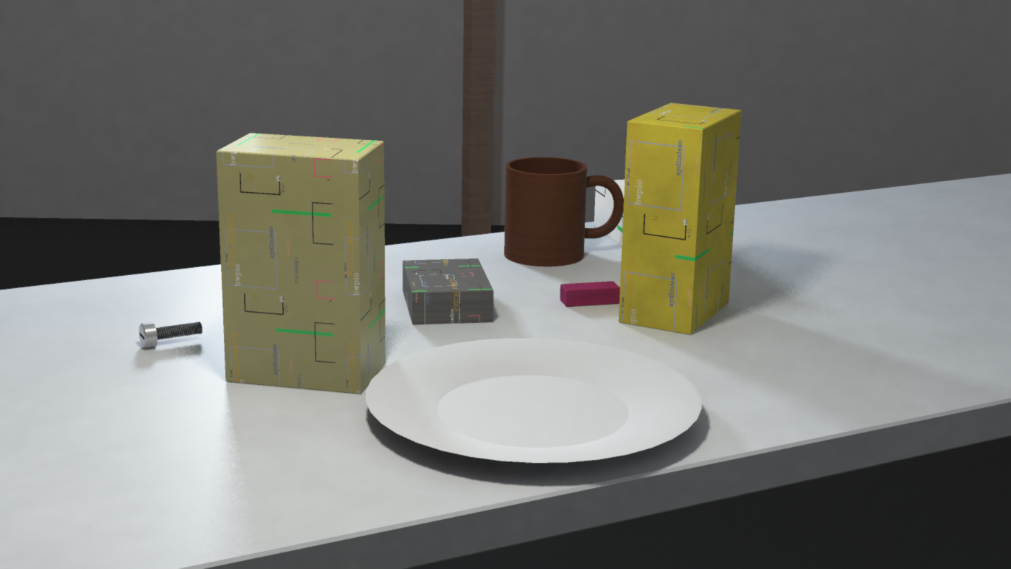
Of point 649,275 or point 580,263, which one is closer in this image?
point 649,275

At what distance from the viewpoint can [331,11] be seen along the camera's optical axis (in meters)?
4.051

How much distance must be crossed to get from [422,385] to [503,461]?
0.148 metres

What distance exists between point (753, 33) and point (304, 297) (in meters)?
3.255

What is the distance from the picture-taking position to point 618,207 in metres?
1.353

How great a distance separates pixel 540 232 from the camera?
1318 mm

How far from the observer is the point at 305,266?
3.285 feet

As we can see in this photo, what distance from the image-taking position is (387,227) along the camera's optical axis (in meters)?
4.187

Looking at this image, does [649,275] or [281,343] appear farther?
[649,275]

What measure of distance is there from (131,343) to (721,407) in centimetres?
44.6

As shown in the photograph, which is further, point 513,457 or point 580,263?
point 580,263

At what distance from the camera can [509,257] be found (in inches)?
52.92

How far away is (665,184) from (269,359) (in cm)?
33.2

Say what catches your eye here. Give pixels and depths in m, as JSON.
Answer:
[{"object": "box", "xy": [678, 216], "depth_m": 1.133}, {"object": "bolt", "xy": [166, 332], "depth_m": 1.105}]

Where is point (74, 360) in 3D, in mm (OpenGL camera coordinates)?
(-315, -56, -1075)

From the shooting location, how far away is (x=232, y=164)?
3.249 feet

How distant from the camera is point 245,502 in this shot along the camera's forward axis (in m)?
0.856

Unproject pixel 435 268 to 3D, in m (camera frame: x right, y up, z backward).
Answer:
(-0.058, 0.013, -1.219)
